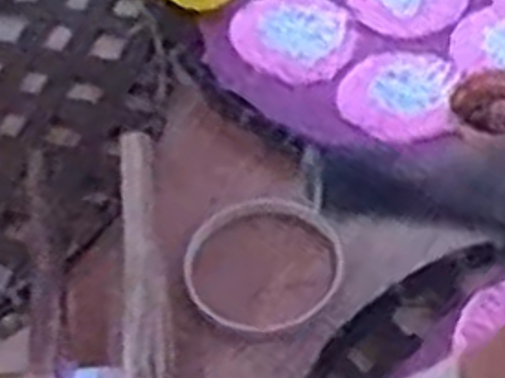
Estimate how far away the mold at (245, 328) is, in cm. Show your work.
Opposite edges: (181, 267), (345, 267)
Physical size ≈ 9.2 cm
Apparent size = 345 − 181 = 164 px
Focal length ≈ 1180 px
Depth = focal length × physical size ÷ apparent size = 1180 × 9.2 ÷ 164 = 66.2 cm
